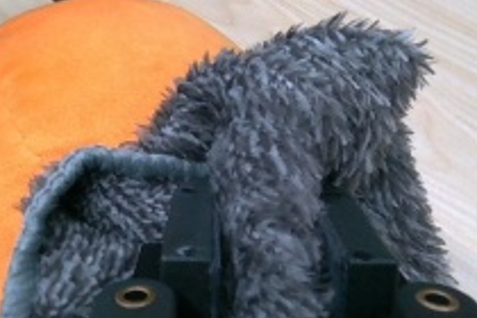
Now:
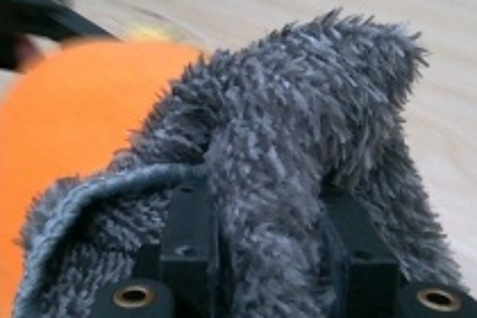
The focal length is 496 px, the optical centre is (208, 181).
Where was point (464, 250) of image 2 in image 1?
hidden
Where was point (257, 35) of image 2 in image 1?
out of view
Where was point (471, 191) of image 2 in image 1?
[438, 168]
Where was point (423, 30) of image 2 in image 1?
out of view
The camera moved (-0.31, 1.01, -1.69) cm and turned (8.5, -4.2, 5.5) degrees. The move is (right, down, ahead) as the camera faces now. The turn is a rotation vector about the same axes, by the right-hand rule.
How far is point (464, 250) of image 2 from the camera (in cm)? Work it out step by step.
Same point in image 1: hidden, so can't triangulate
Depth ≈ 19.2 cm
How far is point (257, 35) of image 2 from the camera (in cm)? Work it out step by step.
Same point in image 1: out of view, so can't triangulate
Depth ≈ 35.6 cm
